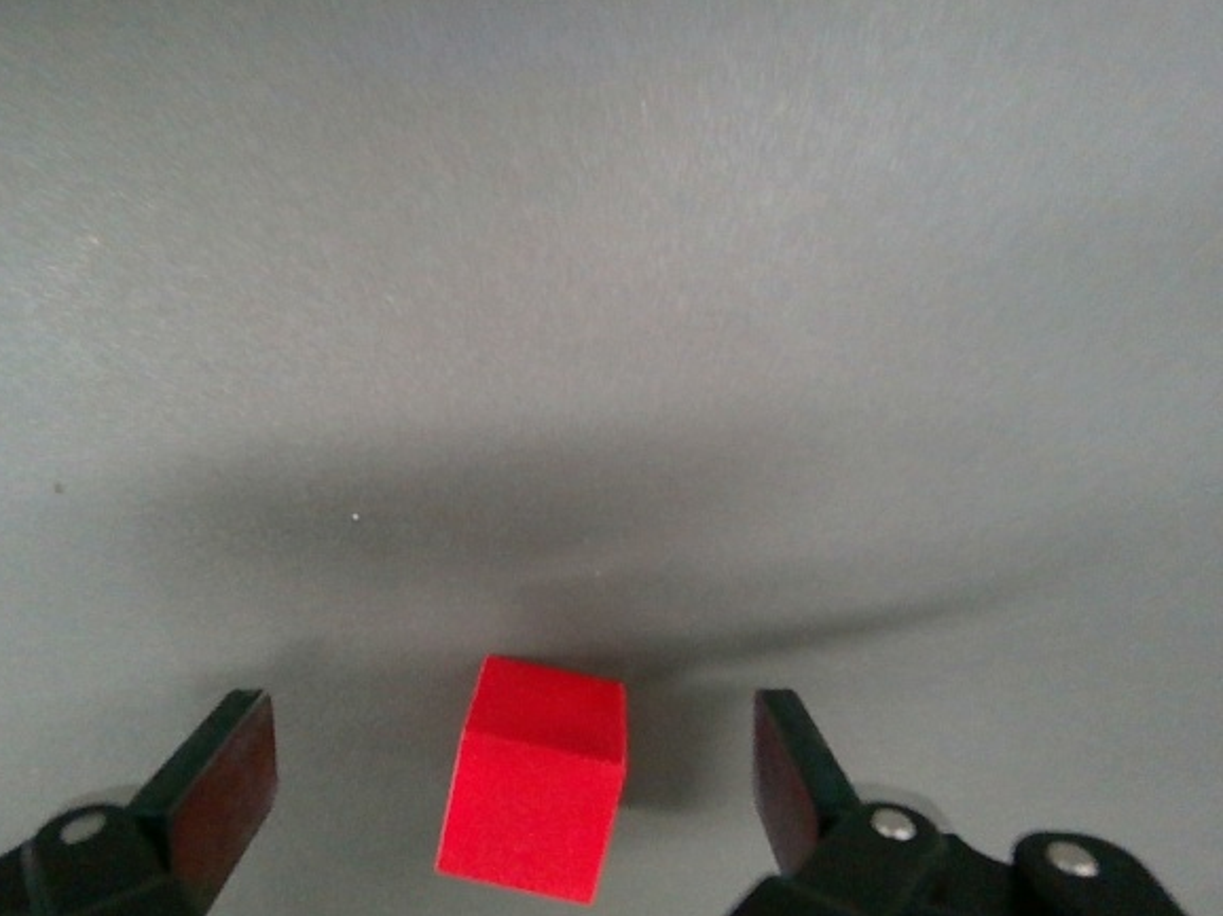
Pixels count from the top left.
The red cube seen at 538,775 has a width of 1.3 inches.
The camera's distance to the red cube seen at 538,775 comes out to 6.3 inches.
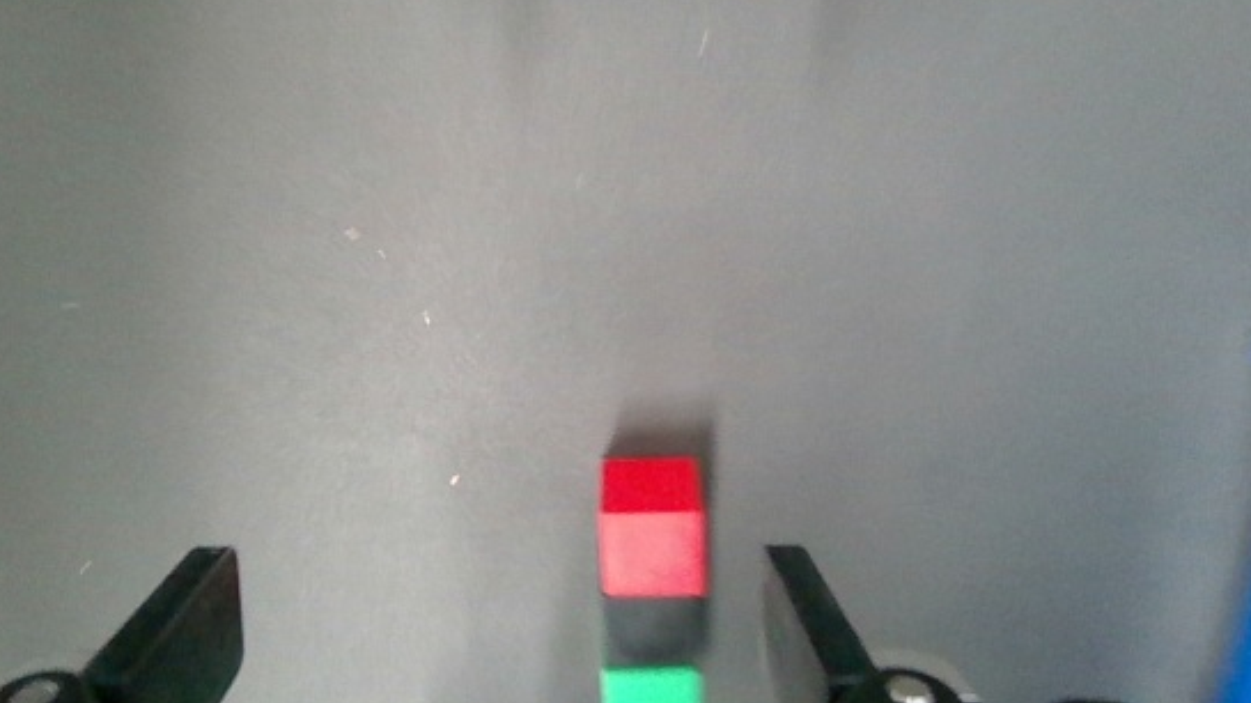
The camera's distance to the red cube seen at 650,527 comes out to 11.5 inches.
